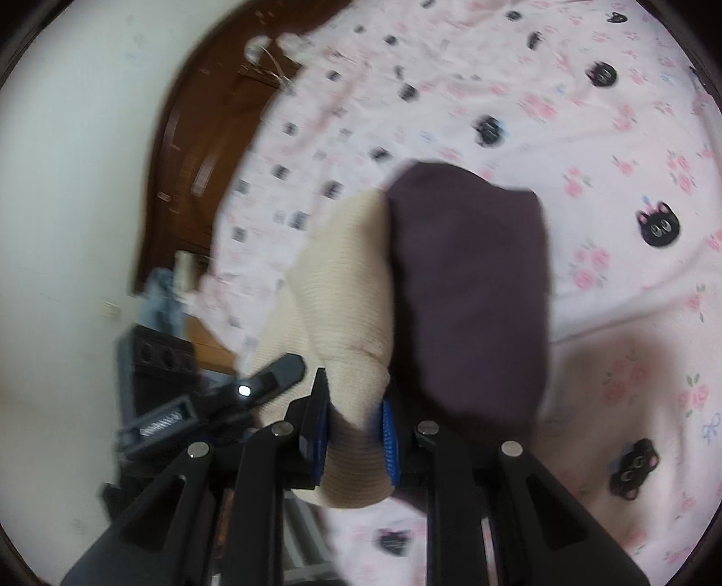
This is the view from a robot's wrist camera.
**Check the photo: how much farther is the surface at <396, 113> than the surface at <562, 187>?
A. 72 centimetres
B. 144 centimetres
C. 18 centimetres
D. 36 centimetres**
C

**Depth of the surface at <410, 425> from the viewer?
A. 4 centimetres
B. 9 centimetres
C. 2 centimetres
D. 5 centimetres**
B

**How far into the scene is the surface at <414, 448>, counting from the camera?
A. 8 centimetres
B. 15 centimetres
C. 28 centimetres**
A

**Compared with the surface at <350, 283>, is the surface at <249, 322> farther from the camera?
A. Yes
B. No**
A

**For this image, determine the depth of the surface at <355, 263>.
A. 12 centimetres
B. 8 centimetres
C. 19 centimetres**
A

